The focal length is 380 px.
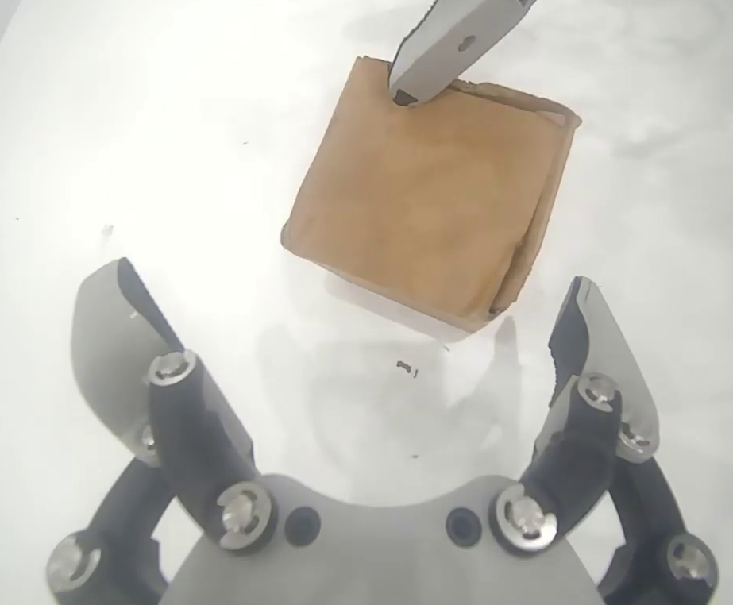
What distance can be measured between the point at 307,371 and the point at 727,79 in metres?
0.29

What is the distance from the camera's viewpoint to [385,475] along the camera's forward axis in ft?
0.65

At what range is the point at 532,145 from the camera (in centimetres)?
11.5

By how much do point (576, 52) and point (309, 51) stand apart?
167 mm

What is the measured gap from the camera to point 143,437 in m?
0.08

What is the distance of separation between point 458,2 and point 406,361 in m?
0.16

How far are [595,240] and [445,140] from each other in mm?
116

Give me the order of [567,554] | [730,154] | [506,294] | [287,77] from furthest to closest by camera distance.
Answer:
1. [287,77]
2. [730,154]
3. [506,294]
4. [567,554]

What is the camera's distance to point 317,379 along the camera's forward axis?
211 mm

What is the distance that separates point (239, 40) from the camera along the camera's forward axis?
24.6 centimetres

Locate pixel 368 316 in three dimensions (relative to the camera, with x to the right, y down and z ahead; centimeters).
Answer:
(0.1, 0.7, 20.9)

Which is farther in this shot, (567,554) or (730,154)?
(730,154)

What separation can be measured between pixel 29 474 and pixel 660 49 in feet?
1.51

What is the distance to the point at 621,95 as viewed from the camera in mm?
192

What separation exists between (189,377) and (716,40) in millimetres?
312

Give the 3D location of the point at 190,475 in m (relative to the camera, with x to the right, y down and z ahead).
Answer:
(-0.031, 0.031, 0.071)

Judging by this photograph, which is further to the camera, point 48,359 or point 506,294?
point 48,359

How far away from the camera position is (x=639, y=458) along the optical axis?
7.8cm

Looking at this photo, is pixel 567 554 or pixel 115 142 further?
pixel 115 142

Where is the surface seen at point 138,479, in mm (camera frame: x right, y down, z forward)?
(-48, 37, 84)

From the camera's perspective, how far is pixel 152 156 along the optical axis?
249mm

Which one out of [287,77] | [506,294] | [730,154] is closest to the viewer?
[506,294]

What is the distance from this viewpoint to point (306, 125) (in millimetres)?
229
